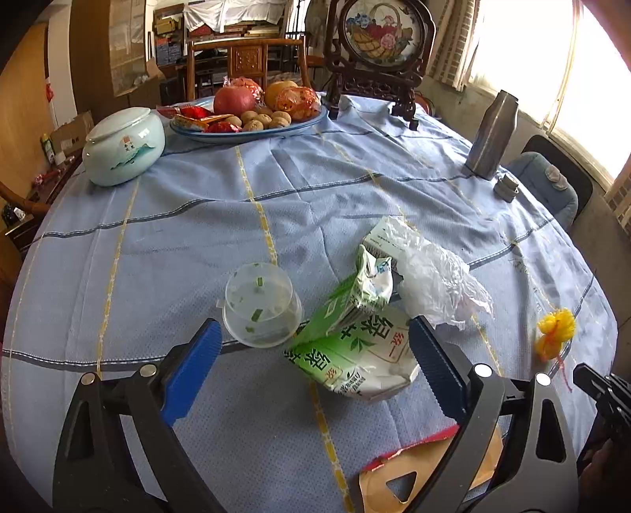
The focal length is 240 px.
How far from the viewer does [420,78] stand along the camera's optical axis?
1.452 feet

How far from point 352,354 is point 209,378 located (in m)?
0.092

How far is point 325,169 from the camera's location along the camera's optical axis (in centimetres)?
30.4

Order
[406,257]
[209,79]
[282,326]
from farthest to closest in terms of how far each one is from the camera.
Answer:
[209,79] → [406,257] → [282,326]

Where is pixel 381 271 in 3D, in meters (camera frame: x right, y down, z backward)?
(0.040, 0.011, -0.146)

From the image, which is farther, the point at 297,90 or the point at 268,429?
the point at 297,90

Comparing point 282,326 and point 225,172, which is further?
point 225,172

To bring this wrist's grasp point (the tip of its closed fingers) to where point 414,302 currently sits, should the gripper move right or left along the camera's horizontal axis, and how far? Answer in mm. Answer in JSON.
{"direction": "right", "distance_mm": 70}

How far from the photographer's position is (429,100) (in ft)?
3.908

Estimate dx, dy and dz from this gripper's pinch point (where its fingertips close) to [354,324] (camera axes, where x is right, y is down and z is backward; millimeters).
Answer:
(23, 7, -8)

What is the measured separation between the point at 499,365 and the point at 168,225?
339 millimetres

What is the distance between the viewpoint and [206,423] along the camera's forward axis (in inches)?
4.35

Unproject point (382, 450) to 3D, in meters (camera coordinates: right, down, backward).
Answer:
(0.041, 0.123, -0.110)

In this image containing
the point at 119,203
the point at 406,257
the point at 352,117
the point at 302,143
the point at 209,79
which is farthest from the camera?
the point at 209,79

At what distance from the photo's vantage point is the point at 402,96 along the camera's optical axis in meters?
0.483

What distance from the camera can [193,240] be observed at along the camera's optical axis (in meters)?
0.204

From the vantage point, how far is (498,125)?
0.315 m

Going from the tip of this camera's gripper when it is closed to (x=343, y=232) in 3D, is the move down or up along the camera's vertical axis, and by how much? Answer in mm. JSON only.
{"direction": "up", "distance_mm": 54}

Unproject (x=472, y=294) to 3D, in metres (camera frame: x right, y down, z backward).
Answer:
(0.119, 0.032, -0.156)

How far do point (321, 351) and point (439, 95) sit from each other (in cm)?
173.9

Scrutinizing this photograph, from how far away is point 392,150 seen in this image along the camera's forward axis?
0.386 metres

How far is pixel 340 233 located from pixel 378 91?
1.501 ft

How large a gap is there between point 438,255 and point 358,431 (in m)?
0.144

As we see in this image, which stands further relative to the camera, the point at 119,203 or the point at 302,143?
the point at 302,143

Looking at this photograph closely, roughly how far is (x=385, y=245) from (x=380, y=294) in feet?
0.267

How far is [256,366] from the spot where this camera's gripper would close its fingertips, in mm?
56

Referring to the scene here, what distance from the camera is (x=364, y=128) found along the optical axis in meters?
0.441
